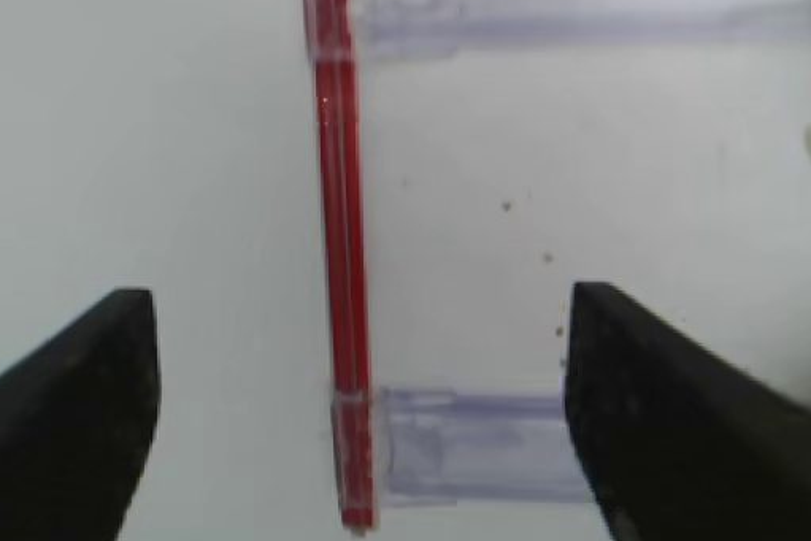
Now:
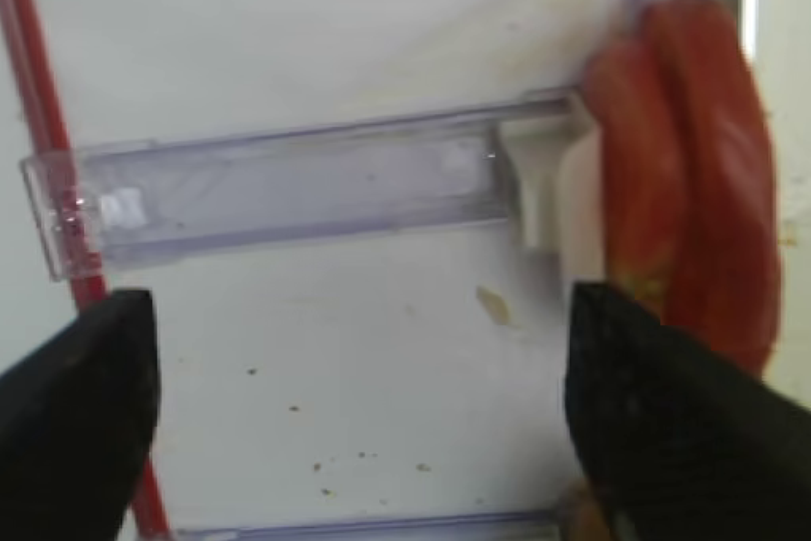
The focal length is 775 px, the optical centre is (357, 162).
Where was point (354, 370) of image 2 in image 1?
[627, 214]
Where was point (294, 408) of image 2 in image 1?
[546, 256]
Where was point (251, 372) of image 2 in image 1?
[506, 206]
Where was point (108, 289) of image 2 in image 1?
[358, 83]
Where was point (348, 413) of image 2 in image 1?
[606, 266]
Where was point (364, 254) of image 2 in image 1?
[677, 71]
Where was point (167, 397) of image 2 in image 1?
[395, 225]
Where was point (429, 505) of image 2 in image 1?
hidden
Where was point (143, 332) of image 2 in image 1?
on the gripper
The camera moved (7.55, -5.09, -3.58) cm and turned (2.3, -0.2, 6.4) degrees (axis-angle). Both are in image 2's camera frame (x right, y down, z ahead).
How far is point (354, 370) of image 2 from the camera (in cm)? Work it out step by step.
Same point in image 1: (627, 214)
Lens distortion: small
Without the rotation = (627, 214) rotated by (-2.3, 0.2, -6.4) degrees = (637, 215)
Shift in x = 637 - 354 = 283 px
Pixels from centre = 637 - 357 = 280 px
Depth = (focal length · move right - pixels from centre · move ahead) / shift = (775 · 7.55 - 280 · (-3.58)) / 283 = (5851.25 - (-1002.4)) / 283 = 6853.65 / 283 = 24.2 cm
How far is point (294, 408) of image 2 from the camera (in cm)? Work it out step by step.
Same point in image 1: (546, 256)
Lens distortion: small
Without the rotation = (546, 256) rotated by (-2.3, 0.2, -6.4) degrees = (561, 266)
Shift in x = 561 - 294 = 267 px
Pixels from centre = 561 - 357 = 204 px
Depth = (focal length · move right - pixels from centre · move ahead) / shift = (775 · 7.55 - 204 · (-3.58)) / 267 = (5851.25 - (-730.32)) / 267 = 6581.57 / 267 = 24.7 cm
